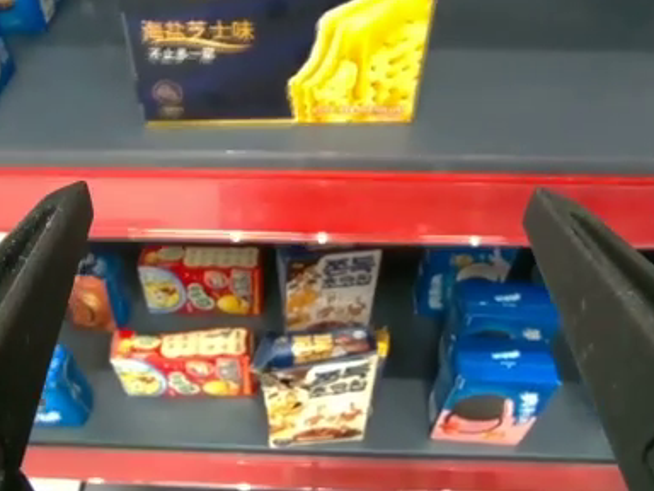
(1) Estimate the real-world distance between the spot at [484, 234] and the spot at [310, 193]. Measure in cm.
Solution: 10.1cm
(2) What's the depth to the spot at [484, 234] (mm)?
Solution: 321mm
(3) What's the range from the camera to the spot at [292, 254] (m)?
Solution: 0.585m
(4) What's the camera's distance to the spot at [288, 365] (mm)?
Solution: 501mm
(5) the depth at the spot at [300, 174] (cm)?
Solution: 29.7cm
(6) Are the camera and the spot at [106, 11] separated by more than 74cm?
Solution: no
